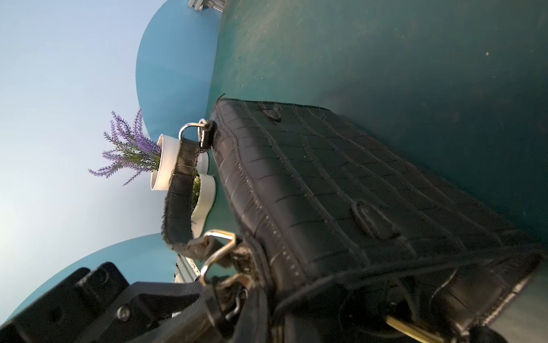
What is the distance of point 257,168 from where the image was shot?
0.129m

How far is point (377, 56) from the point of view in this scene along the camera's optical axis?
241mm

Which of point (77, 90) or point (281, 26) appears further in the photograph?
point (77, 90)

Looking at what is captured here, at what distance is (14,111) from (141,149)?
1.042 feet

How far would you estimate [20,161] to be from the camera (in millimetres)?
572

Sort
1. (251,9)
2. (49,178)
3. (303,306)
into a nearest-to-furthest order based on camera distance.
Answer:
(303,306)
(251,9)
(49,178)

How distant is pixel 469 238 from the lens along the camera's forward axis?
11.8 centimetres

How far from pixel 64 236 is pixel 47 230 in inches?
1.56

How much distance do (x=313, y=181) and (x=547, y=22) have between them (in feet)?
0.537

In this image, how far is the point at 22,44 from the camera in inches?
21.86

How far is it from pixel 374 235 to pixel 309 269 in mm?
37

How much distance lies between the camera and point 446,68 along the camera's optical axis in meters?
0.188

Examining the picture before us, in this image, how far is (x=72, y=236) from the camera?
2.101ft

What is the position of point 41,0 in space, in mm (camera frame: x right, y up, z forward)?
(-563, 384, 565)

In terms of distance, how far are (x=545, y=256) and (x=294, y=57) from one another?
0.326 meters

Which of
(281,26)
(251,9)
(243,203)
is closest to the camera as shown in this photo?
(243,203)

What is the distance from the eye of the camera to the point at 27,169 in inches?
22.85

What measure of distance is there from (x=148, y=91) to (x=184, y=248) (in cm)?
71.1

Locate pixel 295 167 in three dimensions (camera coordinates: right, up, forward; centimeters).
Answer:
(1.2, 0.2, 13.8)

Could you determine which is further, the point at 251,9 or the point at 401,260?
the point at 251,9

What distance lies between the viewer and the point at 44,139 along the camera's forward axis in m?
0.593

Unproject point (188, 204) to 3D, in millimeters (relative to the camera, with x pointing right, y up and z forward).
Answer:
(-65, -23, 180)

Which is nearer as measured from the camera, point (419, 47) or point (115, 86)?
point (419, 47)
